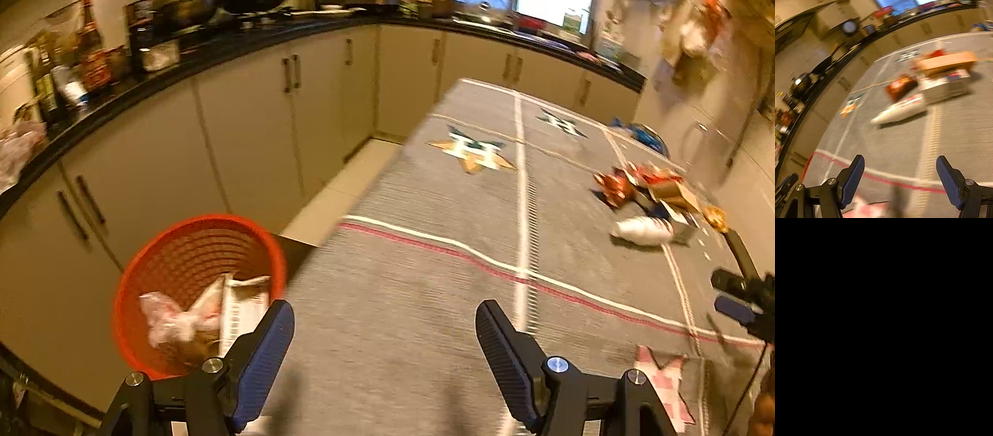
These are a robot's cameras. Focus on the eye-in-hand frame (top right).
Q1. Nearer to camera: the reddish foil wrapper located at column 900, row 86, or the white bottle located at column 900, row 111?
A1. The white bottle.

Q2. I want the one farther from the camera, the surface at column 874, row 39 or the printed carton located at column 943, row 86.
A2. The surface at column 874, row 39.

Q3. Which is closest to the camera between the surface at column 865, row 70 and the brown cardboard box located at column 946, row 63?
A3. The brown cardboard box located at column 946, row 63.

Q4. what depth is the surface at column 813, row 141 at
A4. 84 cm.

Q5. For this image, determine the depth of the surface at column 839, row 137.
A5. 30 cm.

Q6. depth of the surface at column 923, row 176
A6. 13 cm.

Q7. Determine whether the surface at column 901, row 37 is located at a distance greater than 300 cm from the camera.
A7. No.

